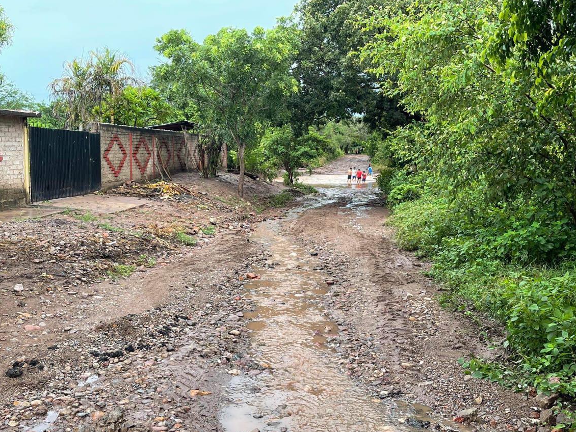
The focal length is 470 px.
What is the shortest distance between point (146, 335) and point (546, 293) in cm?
493

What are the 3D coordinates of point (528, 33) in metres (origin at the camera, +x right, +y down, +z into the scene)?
(2.61, -1.98, 5.07)

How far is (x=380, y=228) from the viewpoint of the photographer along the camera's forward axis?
14.5 metres

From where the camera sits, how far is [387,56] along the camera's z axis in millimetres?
10016

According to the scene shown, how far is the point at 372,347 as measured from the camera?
239 inches

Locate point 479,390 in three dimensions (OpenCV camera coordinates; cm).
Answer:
(196, 179, 484)

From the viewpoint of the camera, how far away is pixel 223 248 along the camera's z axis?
11444 millimetres

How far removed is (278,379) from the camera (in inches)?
209

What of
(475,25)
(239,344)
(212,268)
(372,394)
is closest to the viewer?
(372,394)

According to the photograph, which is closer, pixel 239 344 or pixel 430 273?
pixel 239 344

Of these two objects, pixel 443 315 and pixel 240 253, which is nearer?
pixel 443 315

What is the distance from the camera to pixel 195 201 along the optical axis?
54.8 ft

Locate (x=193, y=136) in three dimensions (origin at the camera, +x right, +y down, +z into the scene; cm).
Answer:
(-480, -404, 2363)

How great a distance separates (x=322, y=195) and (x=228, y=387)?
77.5ft

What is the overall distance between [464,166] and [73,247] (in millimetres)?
7346

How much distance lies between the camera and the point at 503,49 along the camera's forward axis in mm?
5497

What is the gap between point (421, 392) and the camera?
497 cm

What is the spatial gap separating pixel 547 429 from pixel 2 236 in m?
8.87

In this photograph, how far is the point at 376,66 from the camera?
59.2 feet

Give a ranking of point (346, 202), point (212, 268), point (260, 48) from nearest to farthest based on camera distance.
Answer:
1. point (212, 268)
2. point (260, 48)
3. point (346, 202)

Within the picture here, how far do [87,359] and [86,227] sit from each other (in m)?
5.44

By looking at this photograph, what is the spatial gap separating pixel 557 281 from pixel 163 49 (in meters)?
15.9

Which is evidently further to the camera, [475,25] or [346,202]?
[346,202]
